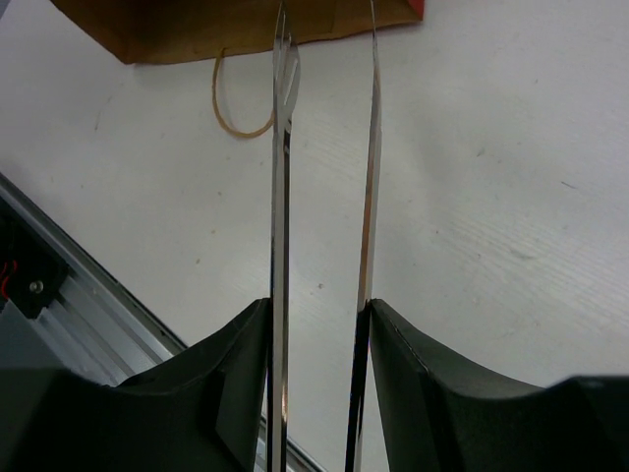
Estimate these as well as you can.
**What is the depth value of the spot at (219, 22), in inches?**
15.2 in

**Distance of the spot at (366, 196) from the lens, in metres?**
0.312 m

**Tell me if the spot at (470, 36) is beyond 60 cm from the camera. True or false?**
False

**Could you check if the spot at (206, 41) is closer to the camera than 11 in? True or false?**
False

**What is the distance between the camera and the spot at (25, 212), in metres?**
0.439 m

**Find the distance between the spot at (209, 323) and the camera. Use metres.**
0.345 m

